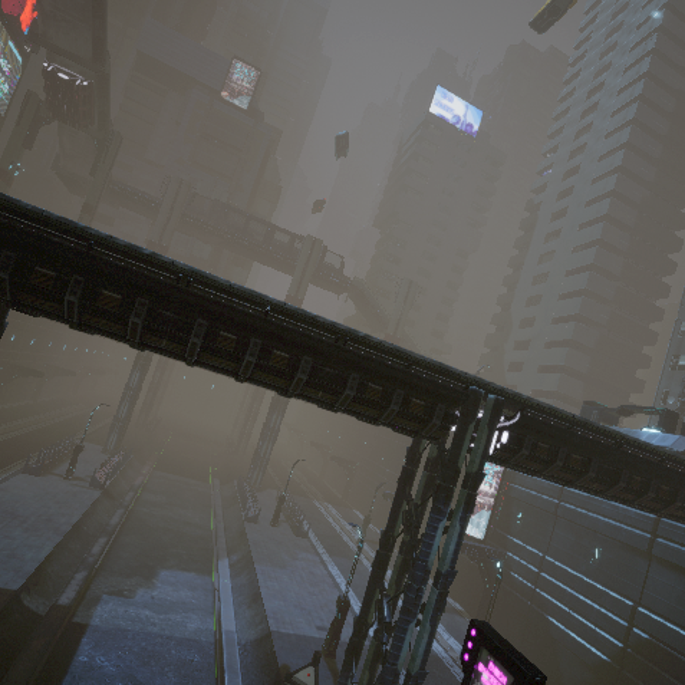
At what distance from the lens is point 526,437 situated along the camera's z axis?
13.4 metres

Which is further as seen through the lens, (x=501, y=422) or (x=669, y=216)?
(x=669, y=216)

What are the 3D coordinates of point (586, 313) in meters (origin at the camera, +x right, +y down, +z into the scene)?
(27.28, -2.99, 50.67)

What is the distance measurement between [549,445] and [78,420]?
55.8 m

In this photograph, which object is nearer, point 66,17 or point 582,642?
point 582,642

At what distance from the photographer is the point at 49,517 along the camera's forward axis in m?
24.6

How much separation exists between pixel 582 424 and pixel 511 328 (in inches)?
1948

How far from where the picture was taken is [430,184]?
81.2 m

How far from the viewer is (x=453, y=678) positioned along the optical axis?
19847 mm

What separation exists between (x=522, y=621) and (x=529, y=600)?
4.07 feet

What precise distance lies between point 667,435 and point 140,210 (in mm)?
58510

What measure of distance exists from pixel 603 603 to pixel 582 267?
137ft

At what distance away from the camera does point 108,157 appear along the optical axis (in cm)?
4866

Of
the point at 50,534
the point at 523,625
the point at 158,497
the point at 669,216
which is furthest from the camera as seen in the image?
the point at 669,216

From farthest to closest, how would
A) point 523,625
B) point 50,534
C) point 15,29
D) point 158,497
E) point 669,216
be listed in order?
point 669,216, point 15,29, point 158,497, point 523,625, point 50,534

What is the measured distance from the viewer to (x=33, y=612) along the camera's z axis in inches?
686

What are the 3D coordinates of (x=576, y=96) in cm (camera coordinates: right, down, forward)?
(3334, -3441, 6730)

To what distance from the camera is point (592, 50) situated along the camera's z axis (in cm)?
6793

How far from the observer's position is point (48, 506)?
26138 millimetres

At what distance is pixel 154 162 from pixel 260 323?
70825 millimetres

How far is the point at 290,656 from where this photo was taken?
58.5 ft

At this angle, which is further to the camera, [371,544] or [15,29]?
[15,29]

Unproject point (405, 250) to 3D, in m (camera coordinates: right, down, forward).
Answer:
(10.86, -15.13, 79.09)
